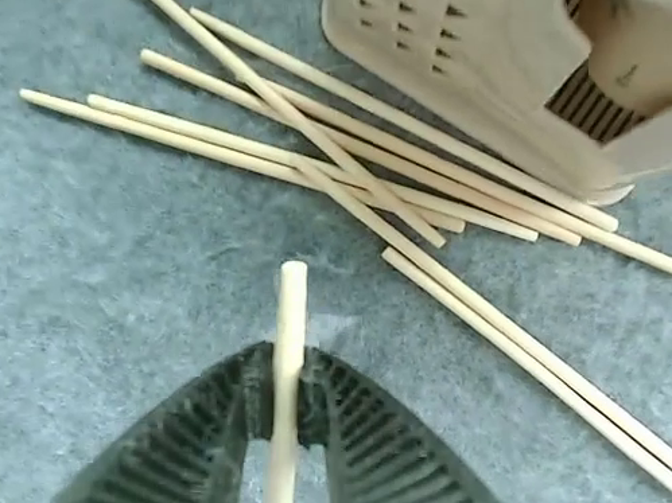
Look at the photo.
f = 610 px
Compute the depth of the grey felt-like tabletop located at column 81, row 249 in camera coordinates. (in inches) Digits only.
10.0
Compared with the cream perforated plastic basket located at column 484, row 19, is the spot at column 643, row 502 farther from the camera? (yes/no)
yes
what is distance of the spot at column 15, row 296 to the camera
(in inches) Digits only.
10.1
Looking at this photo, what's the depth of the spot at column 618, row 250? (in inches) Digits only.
9.4
